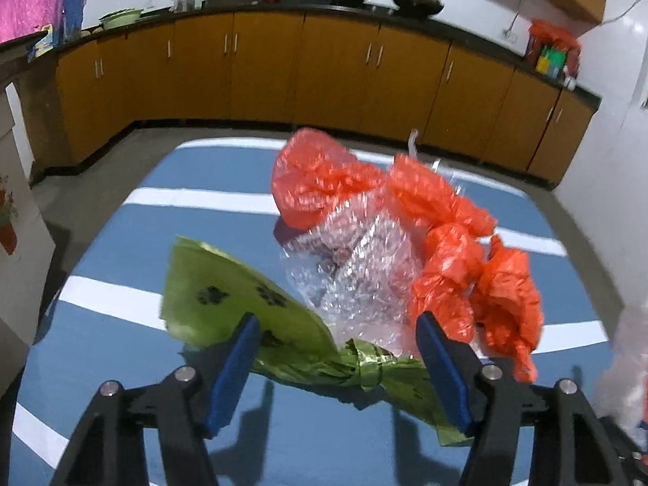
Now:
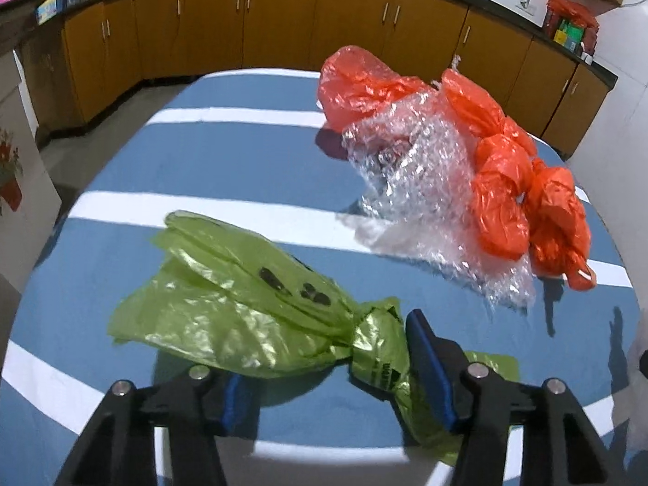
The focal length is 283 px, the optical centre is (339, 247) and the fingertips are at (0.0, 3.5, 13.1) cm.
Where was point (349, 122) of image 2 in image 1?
[298, 222]
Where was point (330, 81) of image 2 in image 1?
[282, 176]
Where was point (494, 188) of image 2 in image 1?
[434, 290]
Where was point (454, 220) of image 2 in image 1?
[393, 324]
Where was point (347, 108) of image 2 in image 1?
[295, 207]
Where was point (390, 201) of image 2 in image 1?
[327, 313]
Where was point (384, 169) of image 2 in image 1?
[323, 280]
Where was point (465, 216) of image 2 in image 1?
[404, 318]
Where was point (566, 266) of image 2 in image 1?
[513, 353]
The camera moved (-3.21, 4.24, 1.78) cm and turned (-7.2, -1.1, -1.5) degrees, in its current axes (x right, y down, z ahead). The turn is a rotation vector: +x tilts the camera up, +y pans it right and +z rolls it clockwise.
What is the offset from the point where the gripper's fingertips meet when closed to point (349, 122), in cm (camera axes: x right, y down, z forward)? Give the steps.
Match in image 1: (298, 222)
Lens distortion: too large to triangulate
Depth ≈ 19.5 cm
Right of the camera ≈ 0.7 cm
Down from the camera ≈ -9.3 cm
From the fingertips = (right, down, depth) − fingertips = (0.7, -9.3, 19.5) − (0.0, 3.5, 13.1) = (0.7, -12.8, 6.4) cm
Between the fingers? no
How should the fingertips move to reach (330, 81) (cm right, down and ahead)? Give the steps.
Match in image 1: (282, 176)
Lens distortion: too large to triangulate
Depth ≈ 18.9 cm
Right of the camera ≈ -0.7 cm
Down from the camera ≈ -12.7 cm
From the fingertips = (right, down, depth) − fingertips = (-0.7, -12.7, 18.9) − (0.0, 3.5, 13.1) = (-0.7, -16.2, 5.8) cm
Between the fingers? no
